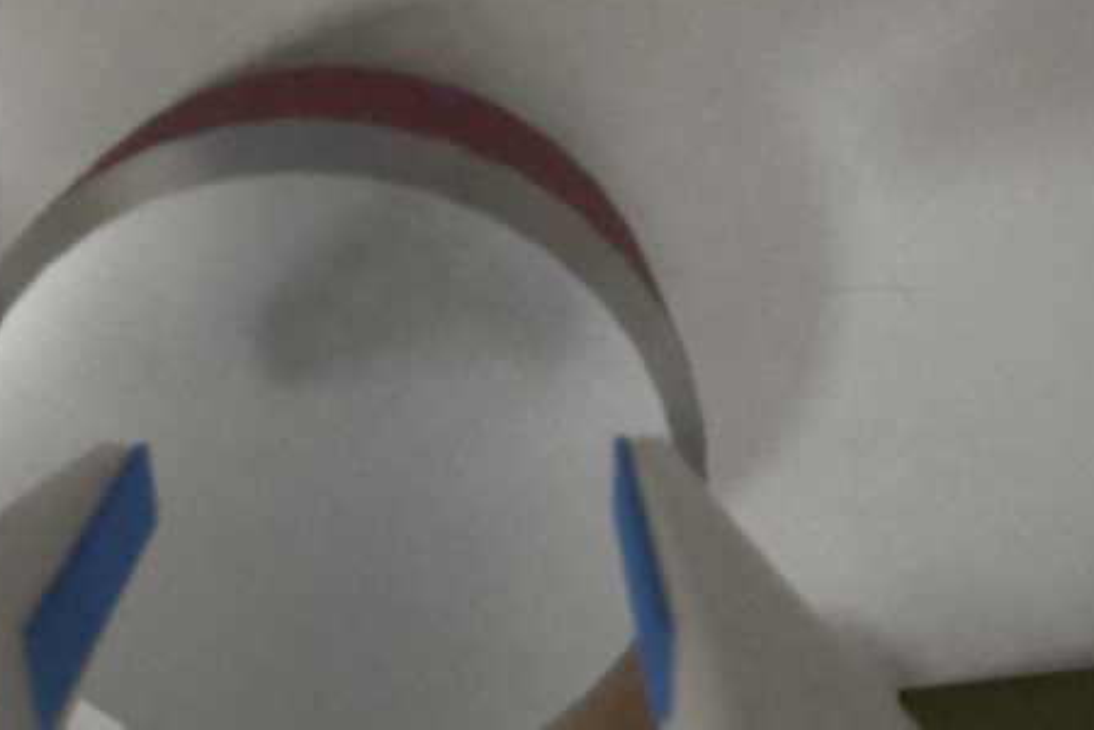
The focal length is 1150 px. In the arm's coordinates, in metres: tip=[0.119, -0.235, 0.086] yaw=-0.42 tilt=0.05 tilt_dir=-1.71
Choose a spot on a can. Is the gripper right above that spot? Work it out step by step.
Can: pixel (334, 405)
Where the gripper would land: (393, 393)
Offset right in the picture ≈ -0.007 m
Offset up in the picture ≈ -0.002 m
Picture right, in the arm's axes = (cos(yaw), sin(yaw)) = (cos(-0.42), sin(-0.42)) = (0.913, -0.408)
Picture up, in the arm's axes = (-sin(yaw), cos(yaw)) = (0.408, 0.913)
Move = offset right × picture right + offset up × picture up = -0.007 × (0.913, -0.408) + (-0.002) × (0.408, 0.913) = (-0.007, 0.001) m
New position = tip + move = (0.119, -0.235) + (-0.007, 0.001) = (0.112, -0.234) m
Distance to move = √((-0.007)² + 0.001²) = 0.007 m
Lined up (within 0.02 m)? 0.007 < 0.02, so yes
